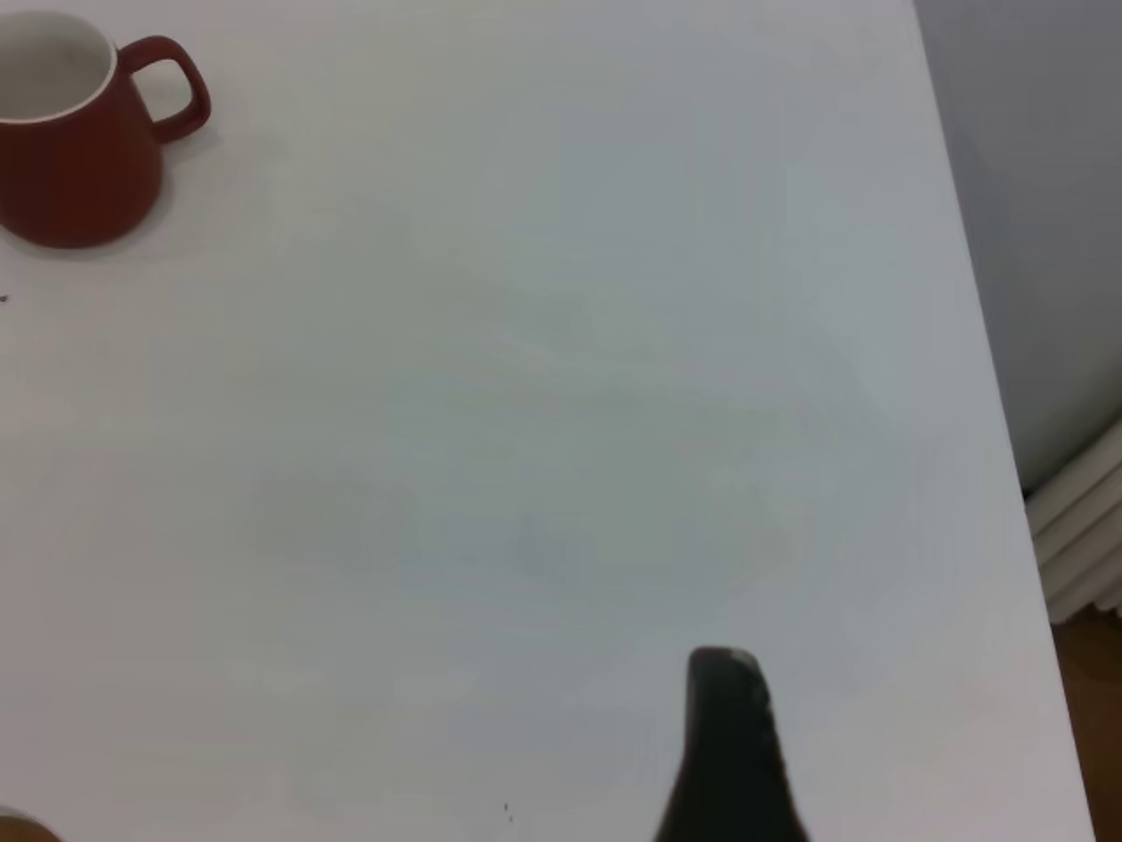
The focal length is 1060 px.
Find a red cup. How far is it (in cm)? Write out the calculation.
Position in the image: (79, 135)
Edge pixels: (105, 37), (105, 241)
Size in pixels = 241 − 37 = 204 px
Real size ≈ 10.1 cm
Distance = focal length × real size ÷ size in pixels = 1060 × 10.1 ÷ 204 = 52.5 cm
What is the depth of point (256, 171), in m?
0.599
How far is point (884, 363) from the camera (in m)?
0.570
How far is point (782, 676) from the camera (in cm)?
48.0
